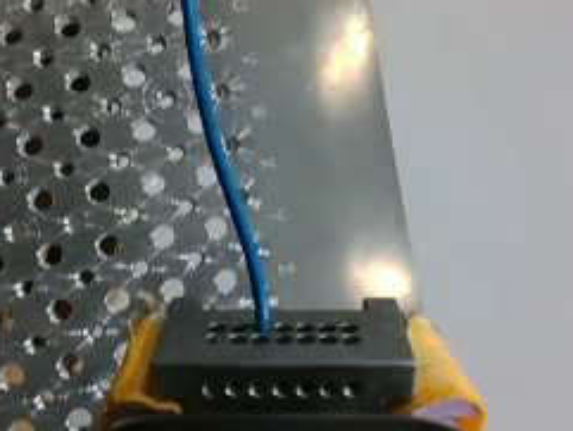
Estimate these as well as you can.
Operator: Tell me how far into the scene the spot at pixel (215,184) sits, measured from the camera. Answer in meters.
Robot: Around 0.263 m.
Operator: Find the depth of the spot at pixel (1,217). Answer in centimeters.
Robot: Maybe 25.0 cm.
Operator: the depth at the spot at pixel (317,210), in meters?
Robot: Close to 0.269 m.
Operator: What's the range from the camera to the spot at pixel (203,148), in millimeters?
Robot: Close to 263 mm.
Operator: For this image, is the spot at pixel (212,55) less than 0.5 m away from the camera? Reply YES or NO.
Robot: YES
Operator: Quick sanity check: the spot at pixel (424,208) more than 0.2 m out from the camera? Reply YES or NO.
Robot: YES
